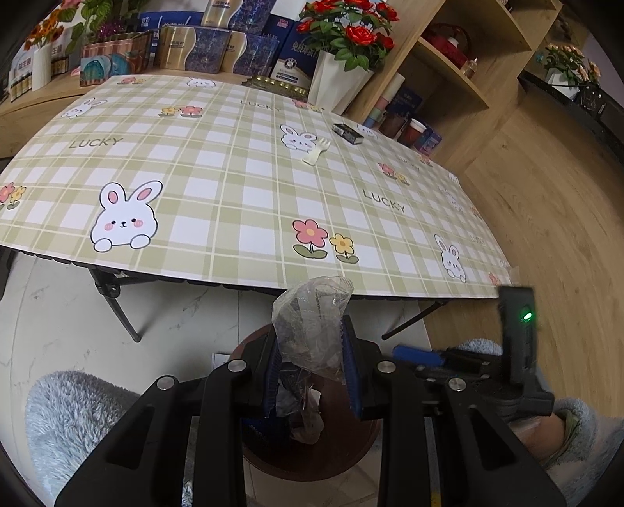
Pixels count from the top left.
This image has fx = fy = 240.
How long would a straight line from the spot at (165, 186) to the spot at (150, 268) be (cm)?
10.2 cm
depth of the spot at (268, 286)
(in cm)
20.3 cm
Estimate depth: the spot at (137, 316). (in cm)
52.7 cm
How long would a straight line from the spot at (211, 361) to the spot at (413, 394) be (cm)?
62.3 cm
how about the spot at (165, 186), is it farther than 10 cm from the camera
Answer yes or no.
yes
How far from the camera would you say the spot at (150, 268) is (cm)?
16.4 cm
